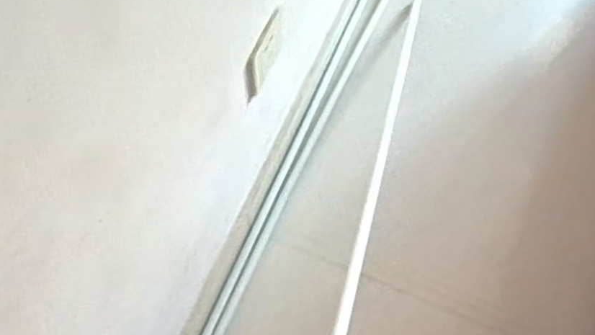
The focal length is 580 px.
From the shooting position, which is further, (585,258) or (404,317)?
(585,258)

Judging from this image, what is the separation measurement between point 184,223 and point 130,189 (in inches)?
8.17

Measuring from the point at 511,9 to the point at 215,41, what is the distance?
972 mm

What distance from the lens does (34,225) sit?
0.341 meters

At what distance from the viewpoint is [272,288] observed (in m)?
0.946

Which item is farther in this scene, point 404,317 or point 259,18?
point 404,317

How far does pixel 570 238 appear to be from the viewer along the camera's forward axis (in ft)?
3.655

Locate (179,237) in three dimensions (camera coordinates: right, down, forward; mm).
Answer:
(-136, 81, 654)

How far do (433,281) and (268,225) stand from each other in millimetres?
297

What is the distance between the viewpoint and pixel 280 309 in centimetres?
92.3

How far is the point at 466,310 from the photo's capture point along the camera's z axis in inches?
38.96

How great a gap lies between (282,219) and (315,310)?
17.7cm

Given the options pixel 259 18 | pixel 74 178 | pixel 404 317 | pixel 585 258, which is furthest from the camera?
pixel 585 258

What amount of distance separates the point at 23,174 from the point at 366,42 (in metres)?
0.971

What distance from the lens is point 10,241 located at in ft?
1.065

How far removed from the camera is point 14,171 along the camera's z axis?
0.310 meters

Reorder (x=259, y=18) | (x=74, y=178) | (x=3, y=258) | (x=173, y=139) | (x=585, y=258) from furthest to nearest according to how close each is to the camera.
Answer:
1. (x=585, y=258)
2. (x=259, y=18)
3. (x=173, y=139)
4. (x=74, y=178)
5. (x=3, y=258)

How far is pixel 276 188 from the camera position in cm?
103.2

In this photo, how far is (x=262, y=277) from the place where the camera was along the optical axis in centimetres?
96.3

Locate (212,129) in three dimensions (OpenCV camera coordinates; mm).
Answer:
(-95, -42, 630)

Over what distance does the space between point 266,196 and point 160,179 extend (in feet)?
1.653

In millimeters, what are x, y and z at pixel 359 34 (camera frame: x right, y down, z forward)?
(126, -274, 1202)

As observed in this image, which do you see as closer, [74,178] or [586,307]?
[74,178]
